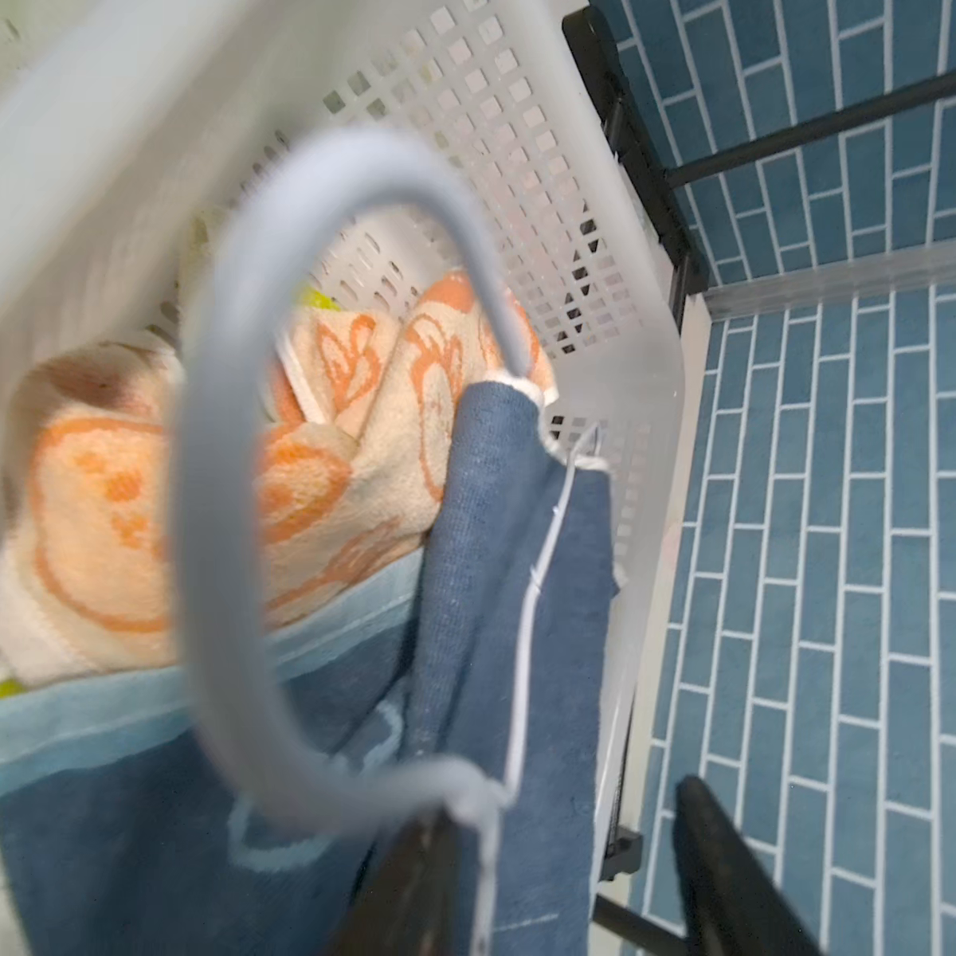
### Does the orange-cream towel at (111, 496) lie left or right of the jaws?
left

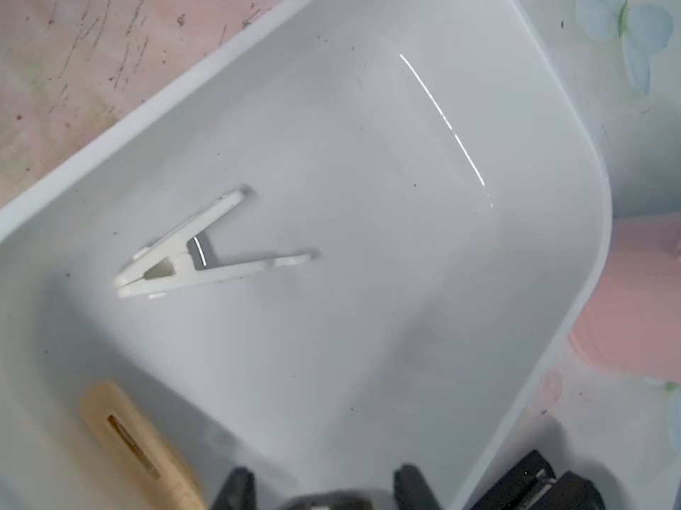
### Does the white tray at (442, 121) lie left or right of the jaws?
right

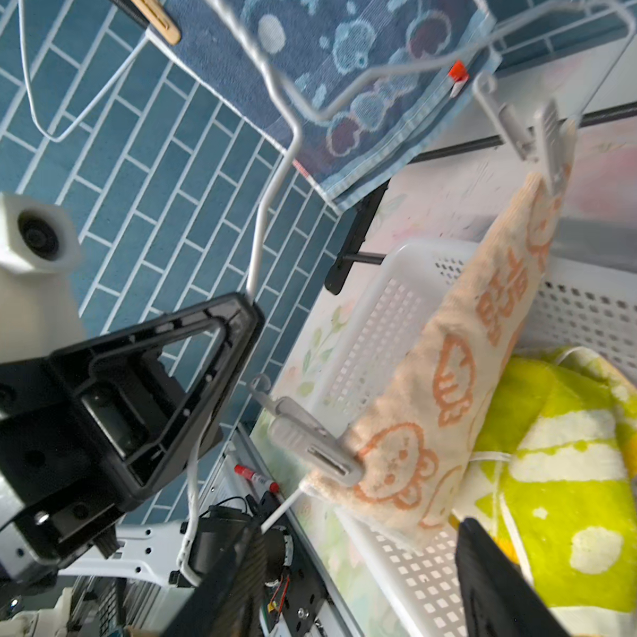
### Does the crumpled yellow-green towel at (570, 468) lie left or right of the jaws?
right

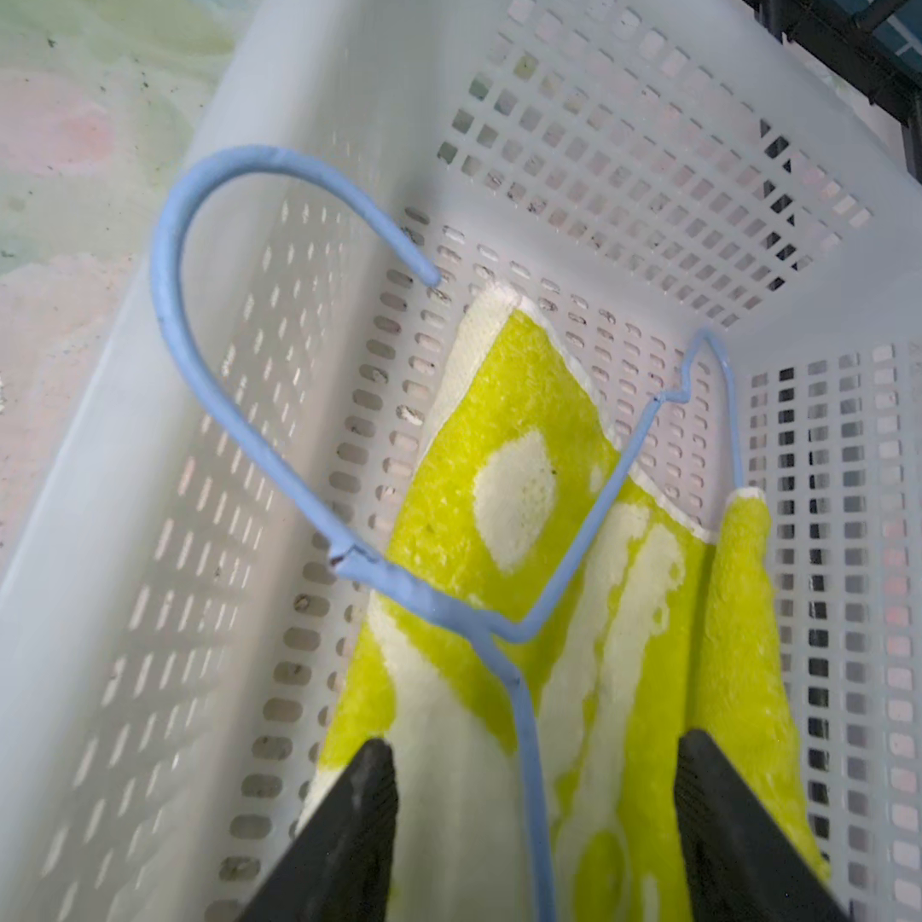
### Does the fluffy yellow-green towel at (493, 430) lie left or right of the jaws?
left

